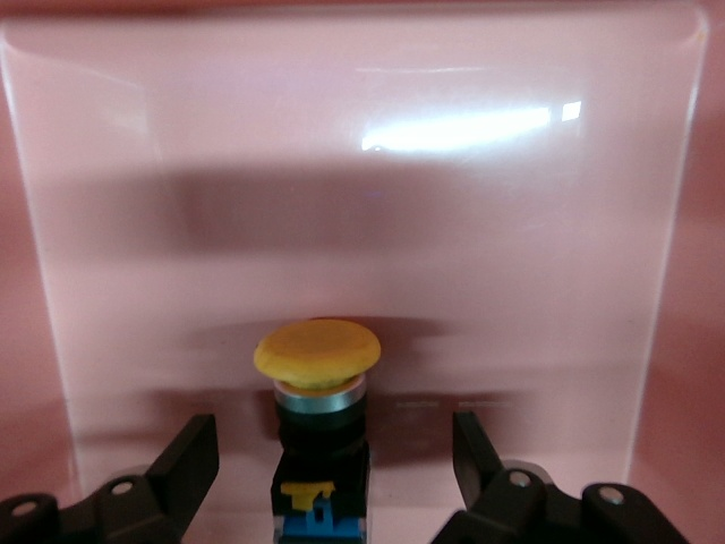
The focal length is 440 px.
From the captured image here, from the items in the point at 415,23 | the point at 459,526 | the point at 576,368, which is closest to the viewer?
the point at 459,526

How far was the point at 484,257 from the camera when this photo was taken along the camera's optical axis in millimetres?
149

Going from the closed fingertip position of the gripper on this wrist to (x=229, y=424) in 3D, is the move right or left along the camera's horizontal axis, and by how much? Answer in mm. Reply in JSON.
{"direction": "left", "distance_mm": 42}

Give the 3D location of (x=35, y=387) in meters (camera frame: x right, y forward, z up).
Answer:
(-0.122, 0.161, -0.042)

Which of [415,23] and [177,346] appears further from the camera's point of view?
[177,346]

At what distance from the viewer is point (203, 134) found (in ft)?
0.47

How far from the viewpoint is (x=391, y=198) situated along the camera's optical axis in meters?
0.15

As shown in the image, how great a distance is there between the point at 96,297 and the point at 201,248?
0.148 feet

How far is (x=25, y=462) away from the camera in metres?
0.16

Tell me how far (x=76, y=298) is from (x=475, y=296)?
14.5 cm

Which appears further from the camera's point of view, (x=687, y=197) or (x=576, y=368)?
(x=576, y=368)

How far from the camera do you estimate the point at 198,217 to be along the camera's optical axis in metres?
0.15

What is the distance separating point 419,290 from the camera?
0.501ft

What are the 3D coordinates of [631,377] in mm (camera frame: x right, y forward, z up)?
(95, 154, -37)

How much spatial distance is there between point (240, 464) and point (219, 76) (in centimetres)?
14.3

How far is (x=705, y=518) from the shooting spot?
12.6 centimetres

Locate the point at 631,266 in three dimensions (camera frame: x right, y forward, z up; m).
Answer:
(0.089, 0.146, 0.002)

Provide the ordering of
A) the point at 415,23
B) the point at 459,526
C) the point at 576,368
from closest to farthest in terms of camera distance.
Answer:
the point at 459,526 < the point at 415,23 < the point at 576,368

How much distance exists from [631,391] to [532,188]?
8.2 cm

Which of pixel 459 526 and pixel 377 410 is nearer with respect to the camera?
pixel 459 526

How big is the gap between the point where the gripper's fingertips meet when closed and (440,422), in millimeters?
39

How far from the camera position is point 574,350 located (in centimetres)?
15.4

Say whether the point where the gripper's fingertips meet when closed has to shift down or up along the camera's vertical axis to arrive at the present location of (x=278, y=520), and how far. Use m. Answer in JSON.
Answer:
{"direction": "down", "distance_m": 0.018}

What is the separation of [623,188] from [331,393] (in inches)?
4.48

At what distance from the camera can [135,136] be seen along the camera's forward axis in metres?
0.14

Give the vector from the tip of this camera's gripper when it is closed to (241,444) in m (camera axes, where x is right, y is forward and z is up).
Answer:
(-0.038, 0.008, -0.007)

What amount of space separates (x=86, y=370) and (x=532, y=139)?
182mm
